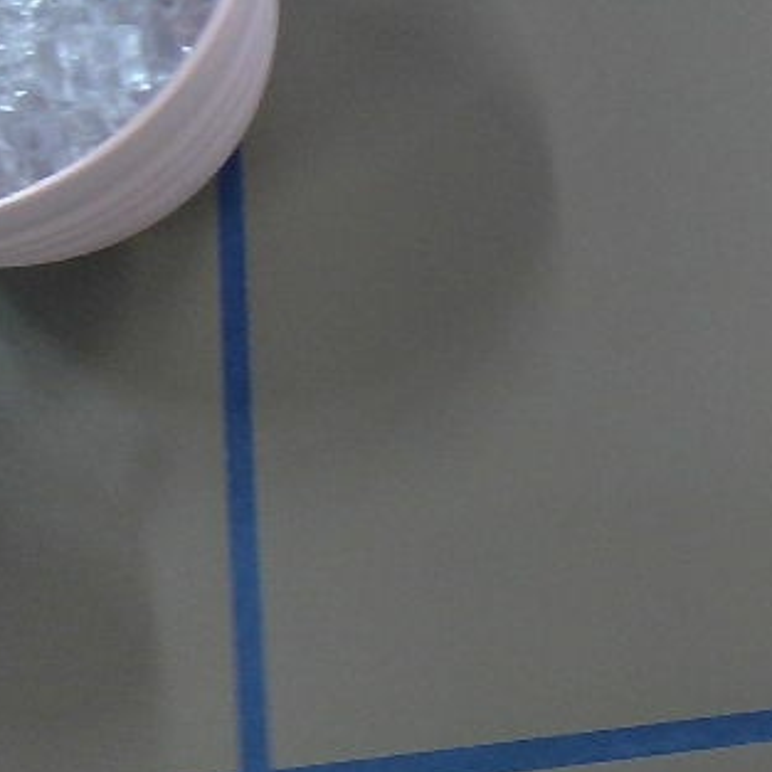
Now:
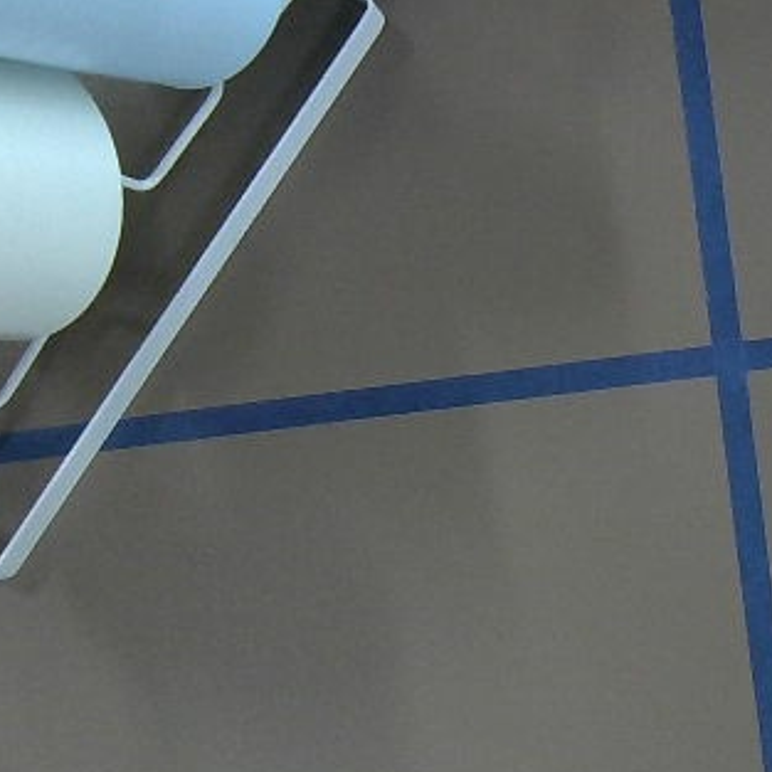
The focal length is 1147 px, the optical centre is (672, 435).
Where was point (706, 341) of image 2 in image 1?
[234, 770]
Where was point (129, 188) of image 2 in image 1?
out of view
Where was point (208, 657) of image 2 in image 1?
out of view
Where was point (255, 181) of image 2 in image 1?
out of view
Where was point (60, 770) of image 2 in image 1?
out of view
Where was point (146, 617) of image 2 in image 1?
out of view
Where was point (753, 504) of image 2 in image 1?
out of view
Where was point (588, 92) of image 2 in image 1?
[141, 520]
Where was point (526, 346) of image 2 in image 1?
out of view
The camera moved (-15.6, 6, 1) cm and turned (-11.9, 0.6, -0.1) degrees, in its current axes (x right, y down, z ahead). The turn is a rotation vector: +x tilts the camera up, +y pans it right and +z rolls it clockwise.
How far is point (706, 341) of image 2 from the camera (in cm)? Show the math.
Match in image 1: (234, 770)
Lens distortion: small
With the camera's turn undone = (234, 770) rotated by (11.9, -0.6, 0.1) degrees = (236, 523)
Parallax in x = 236 − 706 = -470 px
Pixels from centre = 236 − 672 = -436 px
Depth = (focal length × move right − pixels from centre × move ahead) ÷ parallax = (1147 × (-15.6) − (-436) × 1) ÷ (-470) = (-17893.2 − (-436)) ÷ (-470) = -17457.2 ÷ (-470) = 37.1 cm
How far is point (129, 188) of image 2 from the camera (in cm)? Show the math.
Match in image 1: out of view, so can't triangulate
Depth ≈ 37.5 cm
